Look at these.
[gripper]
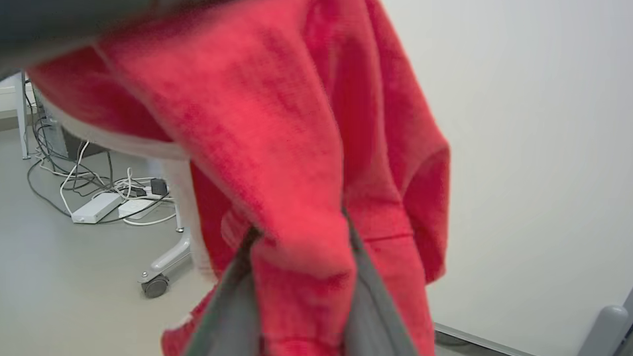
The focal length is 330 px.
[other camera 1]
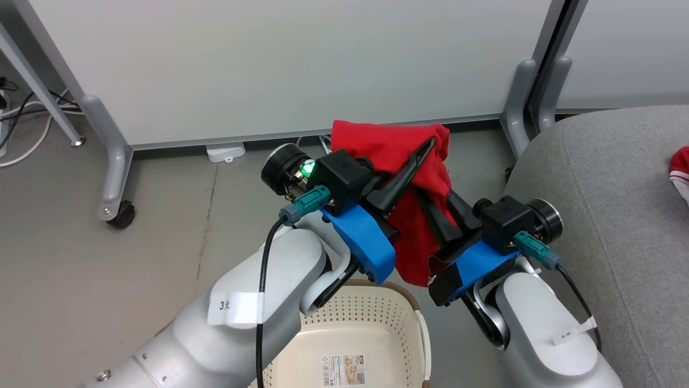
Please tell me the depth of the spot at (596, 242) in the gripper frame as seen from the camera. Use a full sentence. The spot at (596, 242) in the gripper frame is at a depth of 0.537m.
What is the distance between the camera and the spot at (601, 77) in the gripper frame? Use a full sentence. From the lens, the spot at (601, 77) in the gripper frame is about 0.470m away.
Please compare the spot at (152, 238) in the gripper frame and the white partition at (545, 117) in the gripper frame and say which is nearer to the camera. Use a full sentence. Comparing the spot at (152, 238) in the gripper frame with the white partition at (545, 117) in the gripper frame, the nearer to the camera is the white partition at (545, 117) in the gripper frame.
